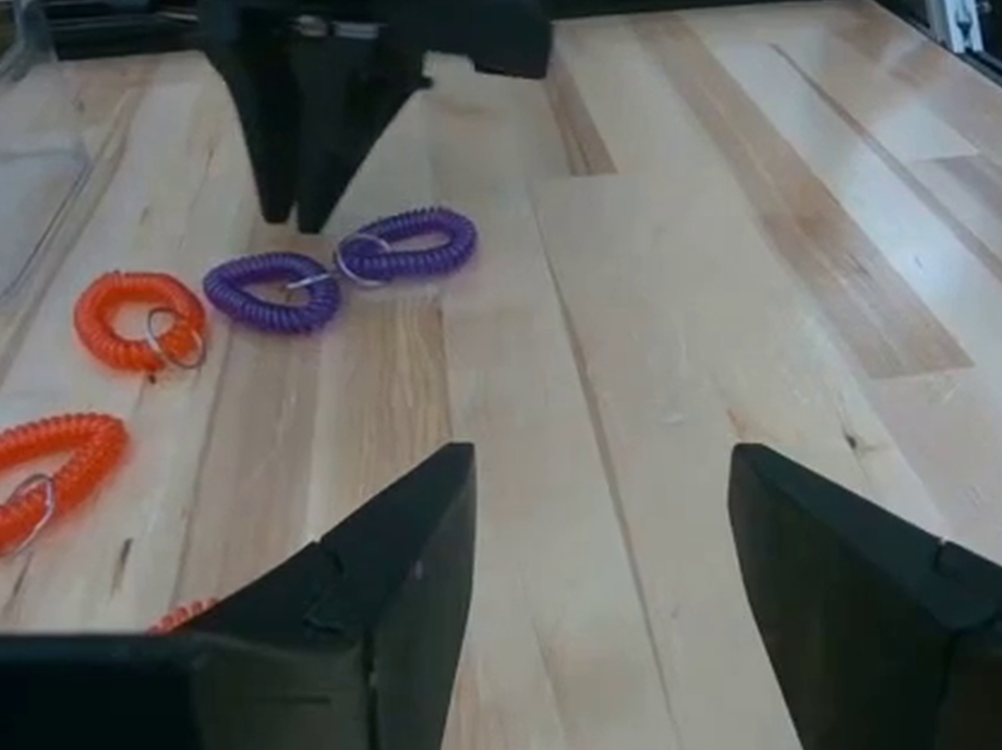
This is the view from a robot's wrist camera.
Operator: Depth estimate for the purple keychain at (370, 259), please.
a) 12.2 in
b) 18.7 in
Robot: a
Operator: Estimate depth: the red spring keychain at (178, 348).
a) 10.8 in
b) 5.1 in
Robot: a
Operator: open gripper how much for the red spring keychain at (178, 348)?
a) 3.3 in
b) 1.8 in
c) 1.0 in
d) 0.6 in
Robot: b
